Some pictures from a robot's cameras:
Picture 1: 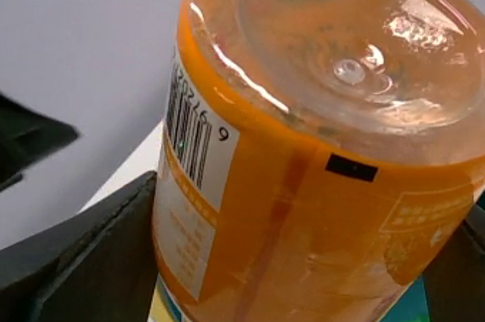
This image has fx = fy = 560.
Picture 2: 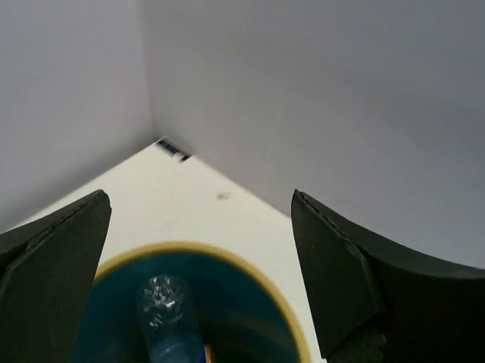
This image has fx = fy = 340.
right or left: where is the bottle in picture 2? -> left
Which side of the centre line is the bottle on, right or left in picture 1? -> right
